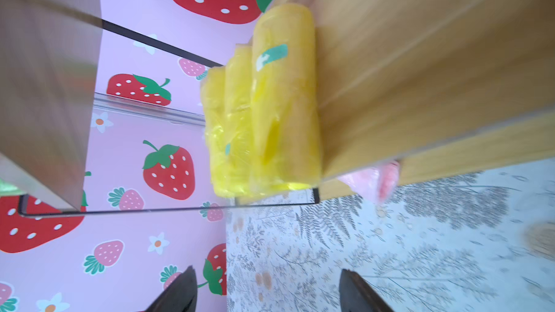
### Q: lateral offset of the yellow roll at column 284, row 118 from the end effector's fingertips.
12 mm to the right

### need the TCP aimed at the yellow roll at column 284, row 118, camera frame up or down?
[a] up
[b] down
a

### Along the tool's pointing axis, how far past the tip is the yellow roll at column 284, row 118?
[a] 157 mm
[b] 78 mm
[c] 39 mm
b

